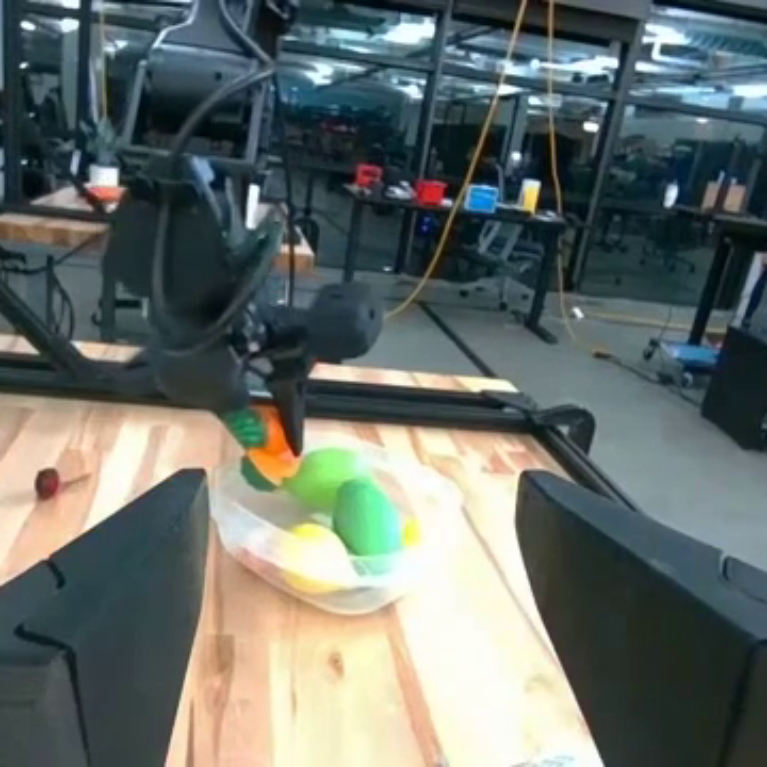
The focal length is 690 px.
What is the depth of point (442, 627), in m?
0.453
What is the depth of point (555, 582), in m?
0.094
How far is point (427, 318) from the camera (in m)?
4.421
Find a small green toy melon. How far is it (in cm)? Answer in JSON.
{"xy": [331, 467], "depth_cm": 53.5}
